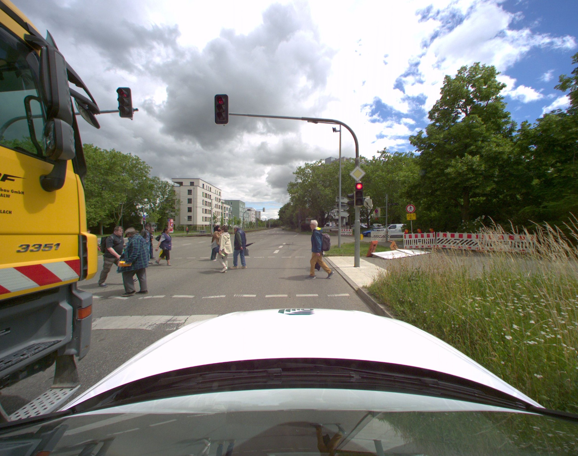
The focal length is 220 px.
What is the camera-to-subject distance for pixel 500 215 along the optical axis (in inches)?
553

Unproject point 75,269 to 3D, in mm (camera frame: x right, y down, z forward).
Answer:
(-1705, 331, 1699)

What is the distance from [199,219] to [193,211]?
3.53 m

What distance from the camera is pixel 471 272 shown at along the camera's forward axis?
3.64 metres

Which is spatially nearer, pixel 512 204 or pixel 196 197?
pixel 512 204

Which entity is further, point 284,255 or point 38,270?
point 284,255

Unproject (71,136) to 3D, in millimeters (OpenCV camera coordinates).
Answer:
(-1386, -559, 1353)

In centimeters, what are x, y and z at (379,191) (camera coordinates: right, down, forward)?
(1525, -615, 3807)

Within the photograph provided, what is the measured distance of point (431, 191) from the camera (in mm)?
18126

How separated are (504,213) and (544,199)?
1.77 m

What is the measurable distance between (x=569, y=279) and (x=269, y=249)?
12.4m

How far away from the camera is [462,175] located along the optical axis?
12233mm

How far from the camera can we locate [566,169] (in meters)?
10.3

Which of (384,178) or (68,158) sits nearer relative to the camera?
(68,158)

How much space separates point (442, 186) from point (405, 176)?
13.1 feet

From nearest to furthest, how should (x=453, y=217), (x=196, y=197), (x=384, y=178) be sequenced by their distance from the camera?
(x=453, y=217)
(x=384, y=178)
(x=196, y=197)

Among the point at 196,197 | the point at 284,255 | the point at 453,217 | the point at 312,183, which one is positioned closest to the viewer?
the point at 284,255

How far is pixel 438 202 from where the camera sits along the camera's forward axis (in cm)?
1873

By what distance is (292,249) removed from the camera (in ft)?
46.6

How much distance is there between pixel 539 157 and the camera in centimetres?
1110

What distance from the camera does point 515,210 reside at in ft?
40.2

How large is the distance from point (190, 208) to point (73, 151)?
77.8m

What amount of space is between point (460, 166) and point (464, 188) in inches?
225
